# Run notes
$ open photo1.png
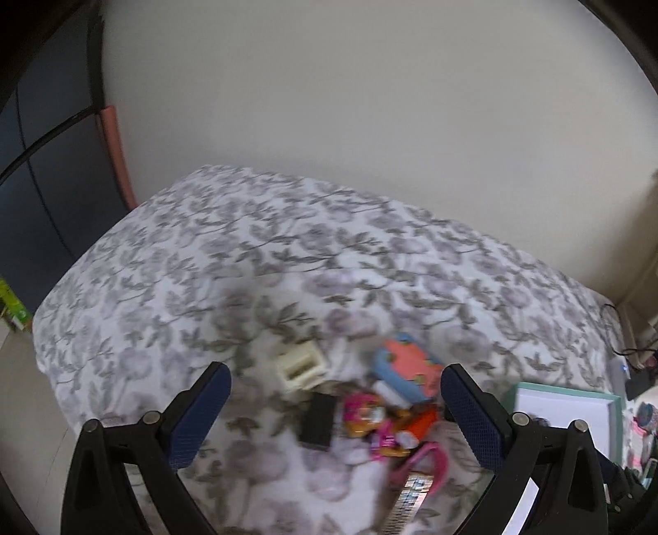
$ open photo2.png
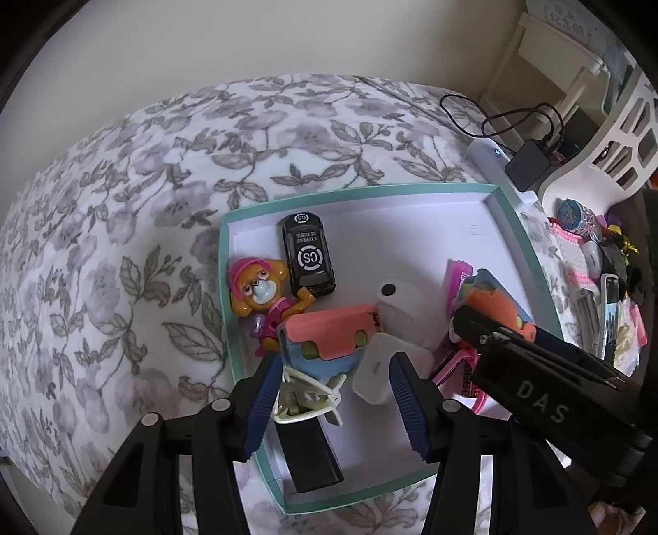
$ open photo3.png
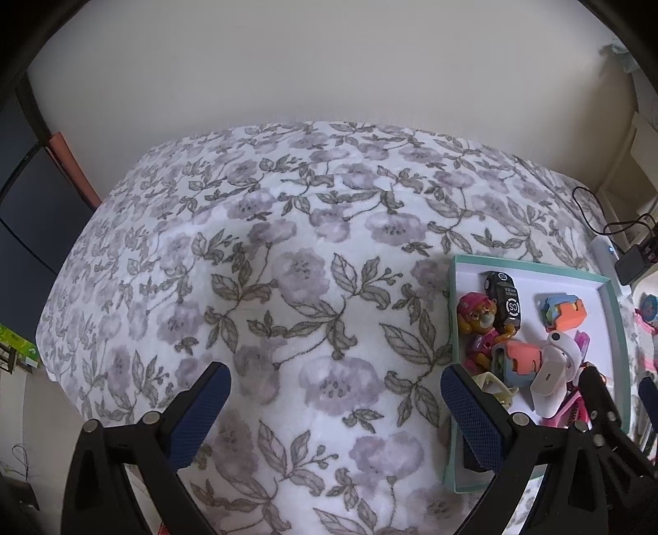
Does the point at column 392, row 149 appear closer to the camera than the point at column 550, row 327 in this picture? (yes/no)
No
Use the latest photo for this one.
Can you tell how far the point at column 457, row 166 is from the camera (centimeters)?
35.3 cm
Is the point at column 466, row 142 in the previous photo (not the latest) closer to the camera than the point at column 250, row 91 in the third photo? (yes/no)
Yes
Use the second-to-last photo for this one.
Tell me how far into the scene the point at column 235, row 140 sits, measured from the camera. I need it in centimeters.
25.0 cm
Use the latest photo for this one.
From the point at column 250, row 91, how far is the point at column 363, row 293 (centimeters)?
53.4 cm
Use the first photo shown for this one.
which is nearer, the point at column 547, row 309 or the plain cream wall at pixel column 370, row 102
The point at column 547, row 309
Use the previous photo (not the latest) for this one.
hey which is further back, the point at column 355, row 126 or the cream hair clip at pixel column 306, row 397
The point at column 355, row 126
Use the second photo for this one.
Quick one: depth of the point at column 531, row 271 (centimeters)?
21.0 cm
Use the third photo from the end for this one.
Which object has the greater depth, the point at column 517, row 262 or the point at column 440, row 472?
The point at column 517, row 262
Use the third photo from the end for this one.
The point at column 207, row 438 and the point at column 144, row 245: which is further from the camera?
The point at column 144, row 245
